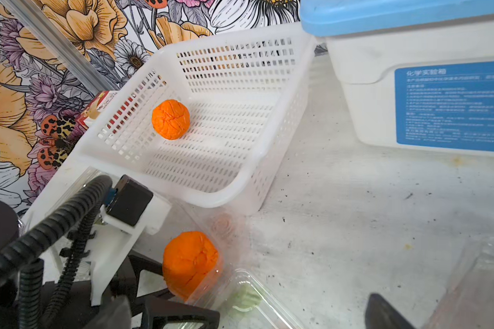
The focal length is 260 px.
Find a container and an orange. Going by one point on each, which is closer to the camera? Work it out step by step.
Container: pixel (467, 13), depth ~ 16.0 cm
Orange: pixel (170, 119), depth ~ 46.7 cm
Compare the depths: 16.0 < 46.7
Answer: container
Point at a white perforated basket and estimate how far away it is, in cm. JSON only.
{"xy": [238, 75], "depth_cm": 47.2}
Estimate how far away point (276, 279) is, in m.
0.281
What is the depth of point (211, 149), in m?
0.449
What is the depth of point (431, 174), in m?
0.275
